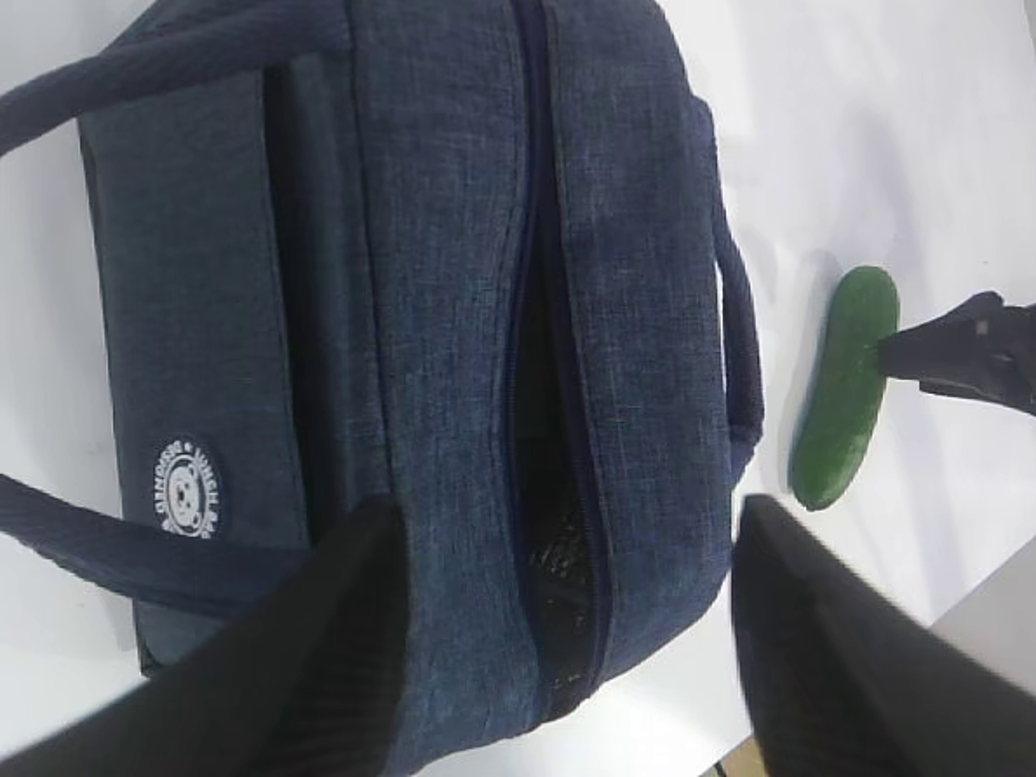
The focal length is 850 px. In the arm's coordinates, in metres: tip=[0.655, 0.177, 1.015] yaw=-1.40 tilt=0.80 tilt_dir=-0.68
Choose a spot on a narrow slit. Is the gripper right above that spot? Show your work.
Narrow slit: at (552, 462)
Spot straight below the gripper: (145, 477)
Offset right in the image ~ 0.064 m
Offset up in the image ~ 0.009 m
Image right, in the arm's axes = (cos(yaw), sin(yaw)) = (cos(-1.40), sin(-1.40)) = (0.170, -0.985)
Image up, in the arm's axes = (-sin(yaw), cos(yaw)) = (0.985, 0.170)
Move = offset right * image right + offset up * image up = 0.064 * (0.170, -0.985) + 0.009 * (0.985, 0.170) = (0.020, -0.062) m
New position = tip + move = (0.655, 0.177) + (0.020, -0.062) = (0.675, 0.115) m
Distance to move = sqrt(0.020**2 + (-0.062)**2) = 0.065 m
Lined up (within 0.02 m)? 0.065 >= 0.02, so no
